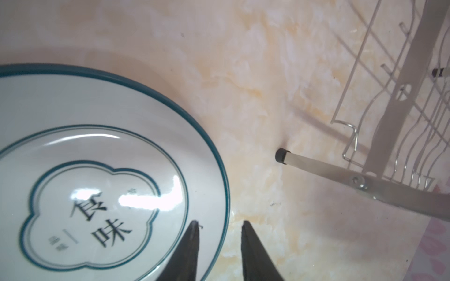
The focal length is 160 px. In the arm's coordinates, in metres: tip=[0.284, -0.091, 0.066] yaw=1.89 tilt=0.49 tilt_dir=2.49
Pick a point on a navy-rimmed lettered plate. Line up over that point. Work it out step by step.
Navy-rimmed lettered plate: pixel (113, 170)
Where the gripper would land: (194, 190)
Error right in the image ≈ -0.059 m
Error up in the image ≈ 0.026 m
Image right, in the arm's axes = (cos(yaw), sin(yaw)) = (cos(1.89), sin(1.89)) = (-0.314, 0.949)
Image up, in the arm's axes = (-sin(yaw), cos(yaw)) = (-0.949, -0.314)
Move = error right * image right + error up * image up = -0.059 * (-0.314, 0.949) + 0.026 * (-0.949, -0.314) = (-0.006, -0.064) m
New position = tip + move = (0.284, -0.091) + (-0.006, -0.064) = (0.278, -0.155) m
Distance to move = sqrt((-0.006)^2 + (-0.064)^2) = 0.064 m
Already lined up (within 0.02 m)? 0.064 >= 0.02, so no
